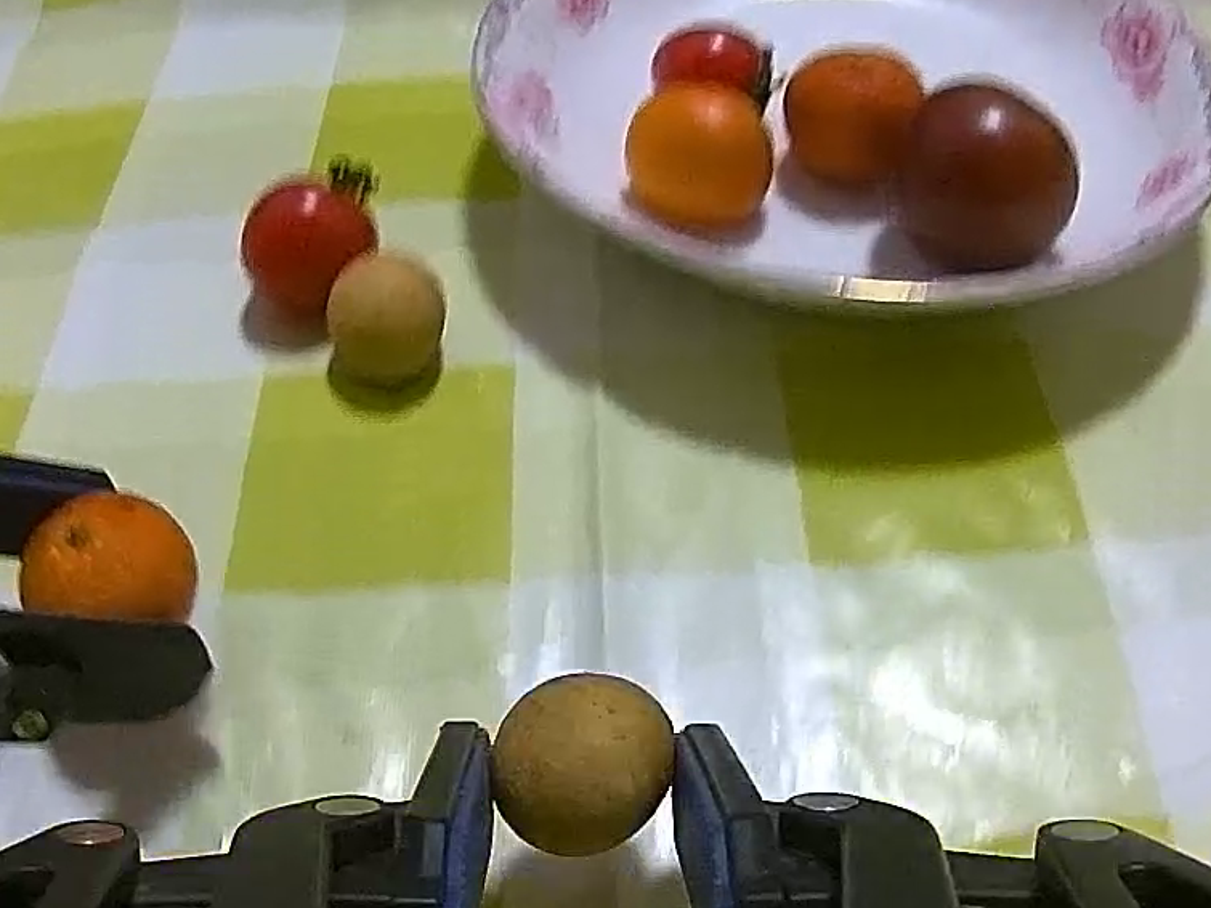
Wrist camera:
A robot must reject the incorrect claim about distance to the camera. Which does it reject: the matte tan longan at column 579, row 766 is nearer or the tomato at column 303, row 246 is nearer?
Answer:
the tomato is nearer
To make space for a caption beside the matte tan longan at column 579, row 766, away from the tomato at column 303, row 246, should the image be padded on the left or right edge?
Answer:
right
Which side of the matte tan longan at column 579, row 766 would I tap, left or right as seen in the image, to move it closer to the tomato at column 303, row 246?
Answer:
right
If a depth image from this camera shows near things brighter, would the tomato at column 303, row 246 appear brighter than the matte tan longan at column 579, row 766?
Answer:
no
